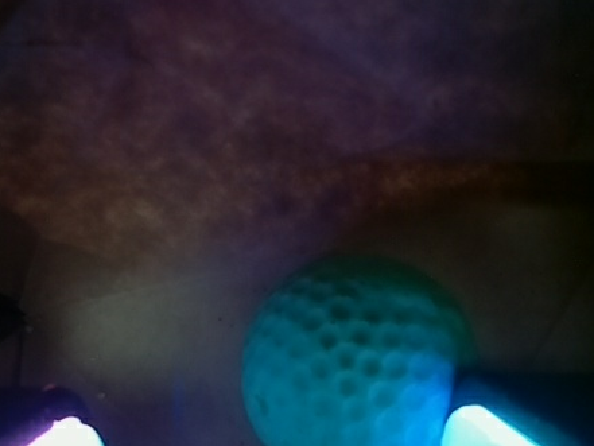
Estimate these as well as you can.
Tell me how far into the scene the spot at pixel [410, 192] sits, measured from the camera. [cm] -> About 9.7 centimetres.
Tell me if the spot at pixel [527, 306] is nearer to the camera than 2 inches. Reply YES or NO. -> NO
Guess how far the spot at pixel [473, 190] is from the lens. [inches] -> 3.8 inches from the camera.
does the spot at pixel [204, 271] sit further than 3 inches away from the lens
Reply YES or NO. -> YES
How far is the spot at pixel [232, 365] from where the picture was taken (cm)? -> 9.8 centimetres from the camera.
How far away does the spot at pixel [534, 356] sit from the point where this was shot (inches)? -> Around 3.6 inches.
